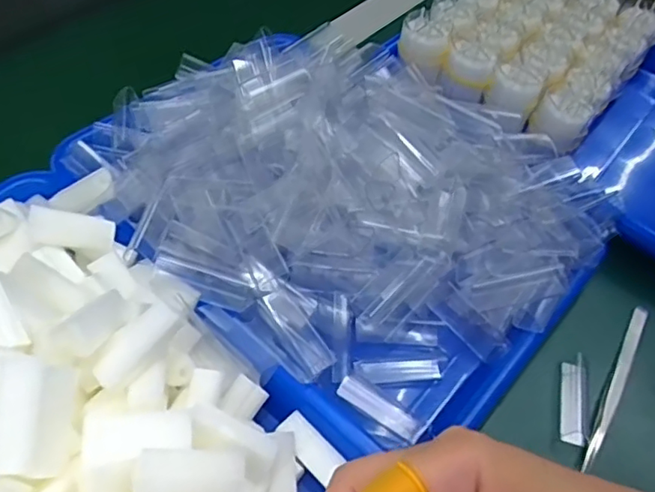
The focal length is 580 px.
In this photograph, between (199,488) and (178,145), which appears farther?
(178,145)

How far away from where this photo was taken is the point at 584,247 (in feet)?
1.267

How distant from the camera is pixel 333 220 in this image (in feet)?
1.249

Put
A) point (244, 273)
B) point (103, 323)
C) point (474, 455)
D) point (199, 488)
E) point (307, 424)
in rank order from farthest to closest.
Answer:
point (244, 273)
point (307, 424)
point (103, 323)
point (199, 488)
point (474, 455)

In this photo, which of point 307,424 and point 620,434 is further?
point 620,434

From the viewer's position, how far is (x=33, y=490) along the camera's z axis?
0.764 ft

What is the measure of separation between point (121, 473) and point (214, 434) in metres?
0.043

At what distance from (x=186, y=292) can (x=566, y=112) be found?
305 millimetres

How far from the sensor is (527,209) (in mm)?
398

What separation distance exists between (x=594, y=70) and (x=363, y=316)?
285mm

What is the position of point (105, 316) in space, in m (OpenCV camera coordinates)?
(-0.108, 0.034, 0.283)

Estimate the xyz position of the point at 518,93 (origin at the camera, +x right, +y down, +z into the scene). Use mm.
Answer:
(147, -117, 449)

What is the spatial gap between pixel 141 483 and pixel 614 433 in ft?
0.909

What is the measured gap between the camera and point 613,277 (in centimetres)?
43.6

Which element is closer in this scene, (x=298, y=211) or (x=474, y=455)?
(x=474, y=455)

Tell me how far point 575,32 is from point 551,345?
0.930 feet

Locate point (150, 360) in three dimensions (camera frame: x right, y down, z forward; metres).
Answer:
(-0.085, 0.055, 0.281)

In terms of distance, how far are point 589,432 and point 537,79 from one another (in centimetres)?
26.2

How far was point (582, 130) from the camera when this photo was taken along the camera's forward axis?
0.444 m

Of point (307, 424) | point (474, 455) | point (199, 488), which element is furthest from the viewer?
point (307, 424)

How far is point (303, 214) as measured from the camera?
0.379 m

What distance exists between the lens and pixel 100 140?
40.3cm

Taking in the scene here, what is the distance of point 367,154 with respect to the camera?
15.76 inches
